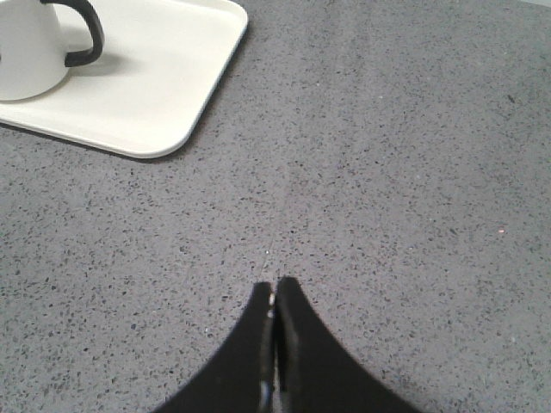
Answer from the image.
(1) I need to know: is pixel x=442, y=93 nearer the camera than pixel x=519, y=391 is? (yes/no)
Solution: no
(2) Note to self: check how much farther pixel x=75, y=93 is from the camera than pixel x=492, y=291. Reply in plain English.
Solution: 8.5 centimeters behind.
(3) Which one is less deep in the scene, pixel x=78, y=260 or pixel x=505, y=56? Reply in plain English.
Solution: It's pixel x=78, y=260.
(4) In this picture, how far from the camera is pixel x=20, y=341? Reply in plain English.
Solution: 24.8 centimeters from the camera.
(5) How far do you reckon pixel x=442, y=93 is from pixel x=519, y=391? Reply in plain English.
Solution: Straight line: 25.7 centimeters.
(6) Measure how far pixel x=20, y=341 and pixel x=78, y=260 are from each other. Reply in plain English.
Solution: roughly 5.6 centimeters
